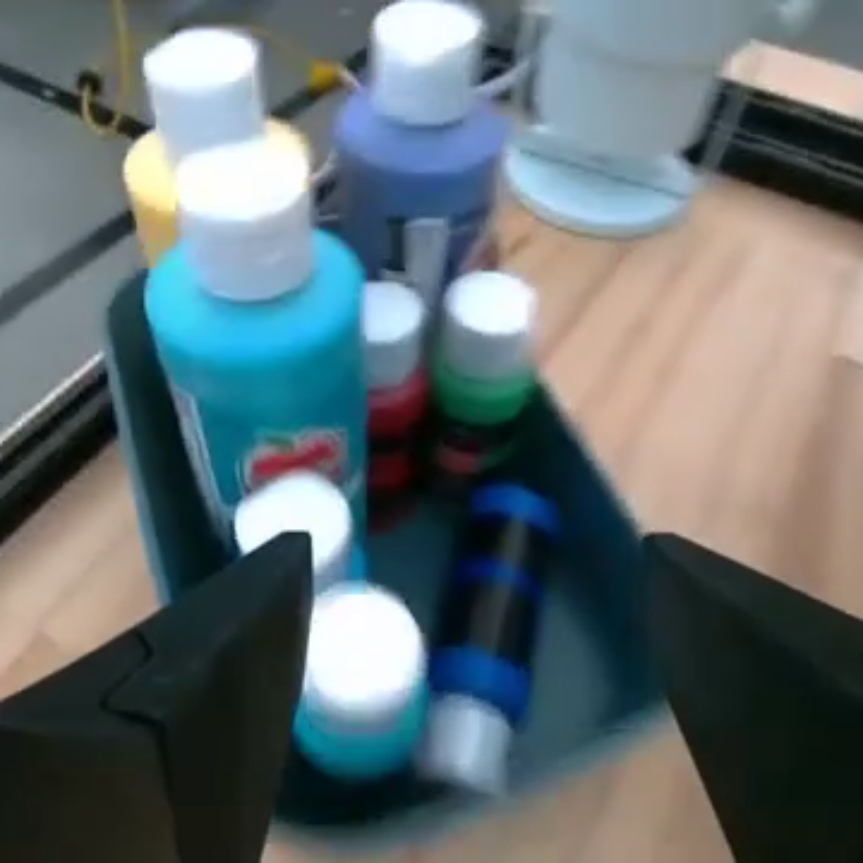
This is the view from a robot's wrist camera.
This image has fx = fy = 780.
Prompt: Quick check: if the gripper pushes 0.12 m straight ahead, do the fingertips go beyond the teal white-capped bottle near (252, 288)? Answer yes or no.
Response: Yes.

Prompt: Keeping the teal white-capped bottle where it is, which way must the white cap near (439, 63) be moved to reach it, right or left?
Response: left

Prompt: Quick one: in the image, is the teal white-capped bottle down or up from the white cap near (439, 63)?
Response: down

